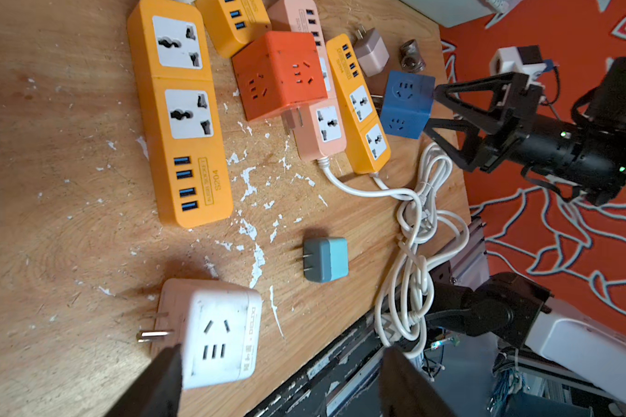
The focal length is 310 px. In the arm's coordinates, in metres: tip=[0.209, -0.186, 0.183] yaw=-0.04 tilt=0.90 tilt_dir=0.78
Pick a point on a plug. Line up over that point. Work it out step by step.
Plug: pixel (208, 312)
Going straight down, the gripper lands at: (122, 288)
Gap right in the picture ≈ 0.037 m
Gap up in the picture ≈ -0.012 m
Picture right, in the arm's axes = (cos(yaw), sin(yaw)) = (cos(-0.04), sin(-0.04)) = (0.999, -0.040)
Picture up, in the arm's axes = (-sin(yaw), cos(yaw)) = (0.040, 0.999)
Move = gap right × picture right + gap up × picture up = 0.037 × (0.999, -0.040) + (-0.012) × (0.040, 0.999) = (0.036, -0.013) m
Target = tip + move = (0.209, -0.186) + (0.036, -0.013) = (0.245, -0.199) m
Distance to move = √(0.036² + (-0.013)²) = 0.038 m
Lined up before the move (within 0.02 m)? 0.038 ≥ 0.02, so no
